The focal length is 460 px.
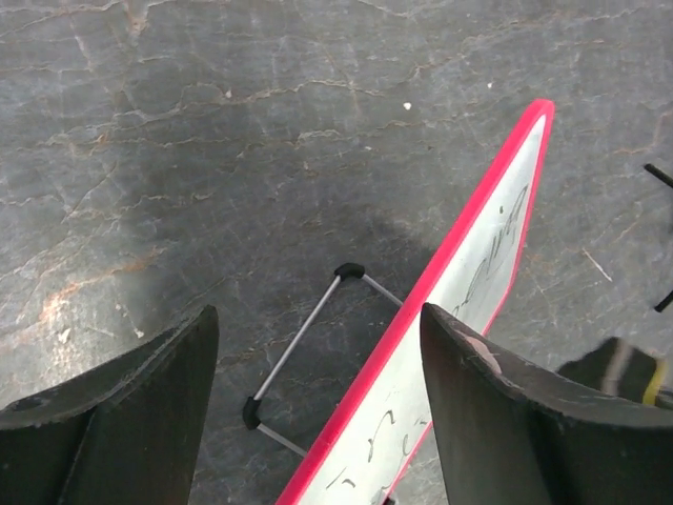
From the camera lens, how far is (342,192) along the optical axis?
0.380m

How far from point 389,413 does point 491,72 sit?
1.152ft

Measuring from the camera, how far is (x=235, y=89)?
0.334 metres

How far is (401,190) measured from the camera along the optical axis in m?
0.405

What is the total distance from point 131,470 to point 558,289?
51.1 cm

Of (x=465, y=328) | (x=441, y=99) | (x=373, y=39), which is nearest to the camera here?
(x=465, y=328)

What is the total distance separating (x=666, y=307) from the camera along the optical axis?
0.598 meters

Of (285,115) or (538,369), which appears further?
(285,115)

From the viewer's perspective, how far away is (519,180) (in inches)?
8.79

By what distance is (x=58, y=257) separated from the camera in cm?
29.3

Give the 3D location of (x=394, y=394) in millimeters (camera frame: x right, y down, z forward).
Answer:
(27, 66, 212)

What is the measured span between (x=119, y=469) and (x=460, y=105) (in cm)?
41.8

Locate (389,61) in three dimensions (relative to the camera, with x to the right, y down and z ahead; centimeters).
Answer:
(4.5, -16.3, 38.8)

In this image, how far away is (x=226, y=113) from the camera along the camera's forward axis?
333mm

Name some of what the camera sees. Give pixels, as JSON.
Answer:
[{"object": "thin wire stand", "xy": [296, 343]}]

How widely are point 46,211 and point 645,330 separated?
2.174 ft

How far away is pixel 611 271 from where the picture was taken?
0.543 meters

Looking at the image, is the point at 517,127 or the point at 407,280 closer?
the point at 517,127
